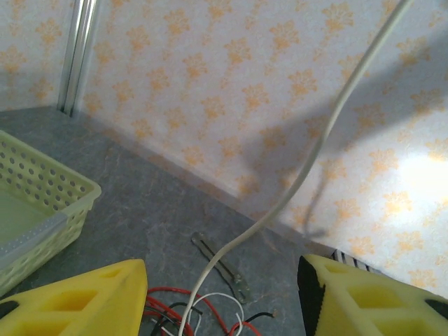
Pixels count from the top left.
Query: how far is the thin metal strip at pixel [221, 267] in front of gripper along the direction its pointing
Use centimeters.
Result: Around 24.2 centimeters to go.
